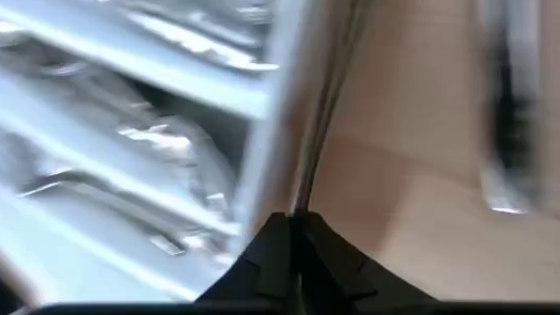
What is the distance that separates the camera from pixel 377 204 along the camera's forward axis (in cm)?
13.7

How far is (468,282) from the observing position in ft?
0.42

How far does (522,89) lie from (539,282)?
64 mm

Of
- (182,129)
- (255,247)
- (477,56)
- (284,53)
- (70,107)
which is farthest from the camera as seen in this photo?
(70,107)

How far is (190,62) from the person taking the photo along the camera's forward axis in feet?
0.45

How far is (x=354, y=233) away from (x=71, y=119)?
160 millimetres

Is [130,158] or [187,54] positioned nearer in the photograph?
[187,54]

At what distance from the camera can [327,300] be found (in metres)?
0.07

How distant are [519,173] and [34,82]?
23.9cm

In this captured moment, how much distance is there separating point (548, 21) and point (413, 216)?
0.07 m

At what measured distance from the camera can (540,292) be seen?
0.12m

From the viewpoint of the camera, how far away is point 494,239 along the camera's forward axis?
11.9cm

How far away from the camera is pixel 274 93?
0.13 m

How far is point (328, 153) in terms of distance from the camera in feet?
0.46

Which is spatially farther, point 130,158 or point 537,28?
point 130,158

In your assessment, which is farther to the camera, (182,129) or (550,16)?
(182,129)

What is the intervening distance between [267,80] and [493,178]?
0.269 feet

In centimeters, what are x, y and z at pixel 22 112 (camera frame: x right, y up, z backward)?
(-14.8, 2.6, -19.1)

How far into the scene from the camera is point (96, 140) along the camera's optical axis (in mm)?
177

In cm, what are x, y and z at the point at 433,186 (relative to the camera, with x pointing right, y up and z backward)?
(5.4, -1.0, -12.4)

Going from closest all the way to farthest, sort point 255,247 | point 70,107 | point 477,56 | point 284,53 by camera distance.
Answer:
point 255,247
point 477,56
point 284,53
point 70,107

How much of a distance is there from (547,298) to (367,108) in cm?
8.7

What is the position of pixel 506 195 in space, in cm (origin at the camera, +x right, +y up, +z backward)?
(7.2, -1.2, -11.3)
